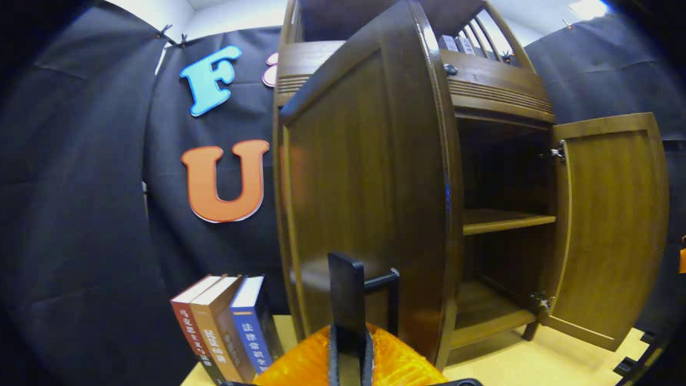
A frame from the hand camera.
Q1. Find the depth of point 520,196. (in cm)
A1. ~52.5 cm

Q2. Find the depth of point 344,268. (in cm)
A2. ~11.2 cm

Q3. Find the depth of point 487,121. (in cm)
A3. ~38.9 cm

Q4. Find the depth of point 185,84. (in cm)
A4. ~74.4 cm

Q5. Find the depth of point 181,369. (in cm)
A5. ~52.0 cm

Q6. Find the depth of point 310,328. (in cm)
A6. ~33.8 cm

